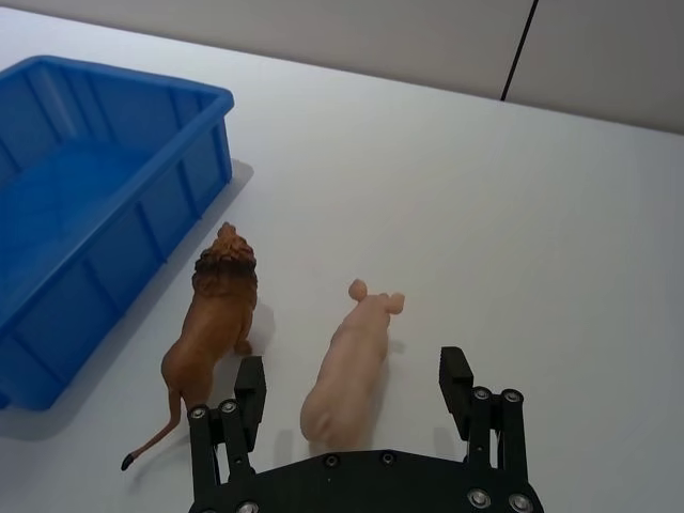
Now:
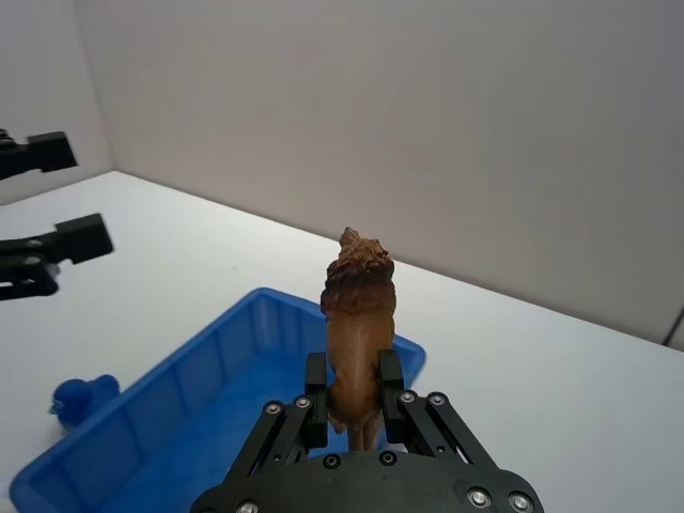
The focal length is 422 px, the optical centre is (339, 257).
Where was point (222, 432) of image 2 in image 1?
[16, 216]
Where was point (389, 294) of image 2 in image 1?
moved
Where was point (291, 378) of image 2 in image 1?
[103, 161]
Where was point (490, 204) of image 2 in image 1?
out of view
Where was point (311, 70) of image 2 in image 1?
out of view
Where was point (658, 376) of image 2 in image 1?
[489, 124]
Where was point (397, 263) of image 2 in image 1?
[238, 54]
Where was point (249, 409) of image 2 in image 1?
[50, 193]
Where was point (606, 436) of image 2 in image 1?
[432, 172]
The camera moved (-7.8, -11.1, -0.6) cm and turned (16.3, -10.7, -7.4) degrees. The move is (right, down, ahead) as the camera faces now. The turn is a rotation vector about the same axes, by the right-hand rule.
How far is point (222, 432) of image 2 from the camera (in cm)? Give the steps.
Same point in image 1: (16, 216)
Lens distortion: small
Without the rotation = (16, 216) rotated by (-16.3, 10.7, 7.4) degrees = (126, 303)
Disparity in y = 303 − 432 = -129 px
Pixels from centre = 303 − 257 = 46 px
Depth = (focal length × move down − pixels from centre × move ahead) ÷ disparity = (422 × (-11.1) − 46 × (-0.6)) ÷ (-129) = (-4684.2 − (-27.6)) ÷ (-129) = -4656.6 ÷ (-129) = 36.1 cm
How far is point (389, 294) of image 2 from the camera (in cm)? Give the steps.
Same point in image 1: it moved, so can't triangulate
Depth ≈ 18.0 cm
